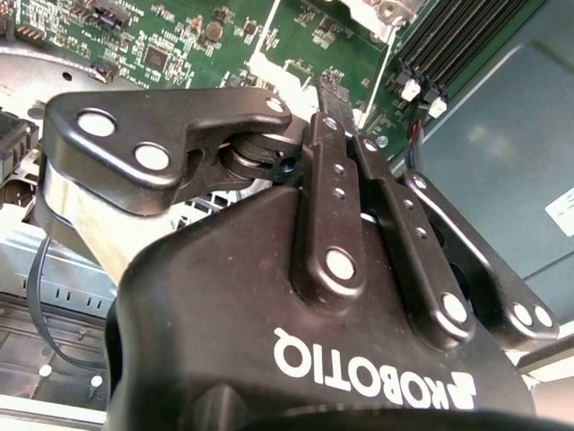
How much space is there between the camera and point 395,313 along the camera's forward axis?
6.9cm

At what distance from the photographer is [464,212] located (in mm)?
179

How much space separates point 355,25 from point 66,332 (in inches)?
10.34

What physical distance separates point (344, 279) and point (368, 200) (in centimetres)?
4.2

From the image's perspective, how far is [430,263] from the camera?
2.94 inches

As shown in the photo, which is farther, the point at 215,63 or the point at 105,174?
the point at 215,63

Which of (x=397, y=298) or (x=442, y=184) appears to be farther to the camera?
(x=442, y=184)

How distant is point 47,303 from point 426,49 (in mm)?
281

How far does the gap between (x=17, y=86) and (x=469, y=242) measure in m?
0.28

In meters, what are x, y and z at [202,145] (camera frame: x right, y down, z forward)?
(-0.021, -0.017, 0.090)

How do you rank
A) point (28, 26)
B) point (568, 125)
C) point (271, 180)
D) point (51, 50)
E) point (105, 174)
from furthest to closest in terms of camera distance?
point (51, 50) > point (28, 26) > point (568, 125) > point (271, 180) > point (105, 174)

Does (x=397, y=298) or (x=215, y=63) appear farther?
(x=215, y=63)

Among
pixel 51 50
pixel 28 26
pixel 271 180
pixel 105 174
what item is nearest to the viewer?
pixel 105 174

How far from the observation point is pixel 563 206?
0.446ft

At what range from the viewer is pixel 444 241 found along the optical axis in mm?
102

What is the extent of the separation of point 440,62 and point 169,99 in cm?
16.9

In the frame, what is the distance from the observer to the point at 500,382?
0.07 meters

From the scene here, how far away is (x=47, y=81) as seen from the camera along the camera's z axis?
226 millimetres

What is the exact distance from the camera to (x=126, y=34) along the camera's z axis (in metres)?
0.19

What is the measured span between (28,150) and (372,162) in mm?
178

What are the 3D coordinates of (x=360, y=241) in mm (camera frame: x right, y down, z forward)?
(15, 5, 72)

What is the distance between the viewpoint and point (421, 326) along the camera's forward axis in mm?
66

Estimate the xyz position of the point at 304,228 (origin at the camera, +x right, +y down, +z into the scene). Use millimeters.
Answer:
(4, 3, 70)
